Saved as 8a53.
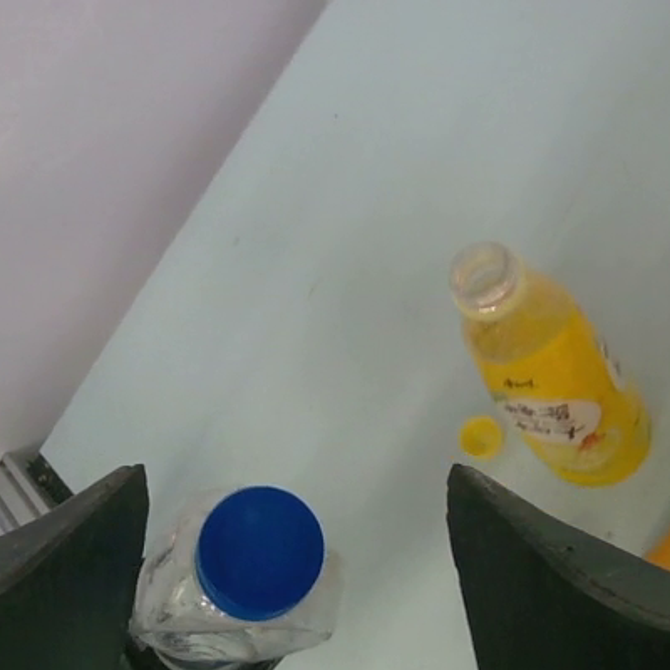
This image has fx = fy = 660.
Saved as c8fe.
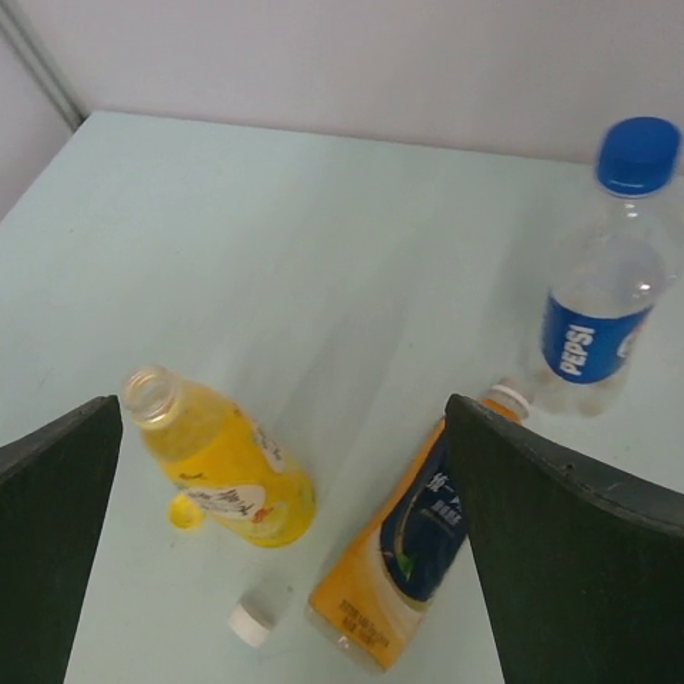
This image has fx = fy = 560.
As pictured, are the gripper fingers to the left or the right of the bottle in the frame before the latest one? Left.
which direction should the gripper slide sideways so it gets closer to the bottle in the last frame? Left.
